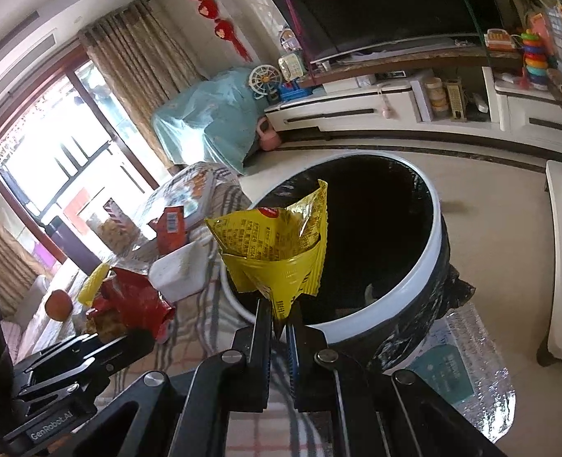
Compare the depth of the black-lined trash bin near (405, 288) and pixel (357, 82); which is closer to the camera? the black-lined trash bin near (405, 288)
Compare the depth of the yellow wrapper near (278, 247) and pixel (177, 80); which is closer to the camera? the yellow wrapper near (278, 247)
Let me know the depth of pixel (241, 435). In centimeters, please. around 12.5 centimeters
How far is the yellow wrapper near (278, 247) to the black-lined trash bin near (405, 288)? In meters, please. around 0.080 meters
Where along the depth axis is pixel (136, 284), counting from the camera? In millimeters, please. around 151 millimeters
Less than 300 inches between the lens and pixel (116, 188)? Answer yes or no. yes
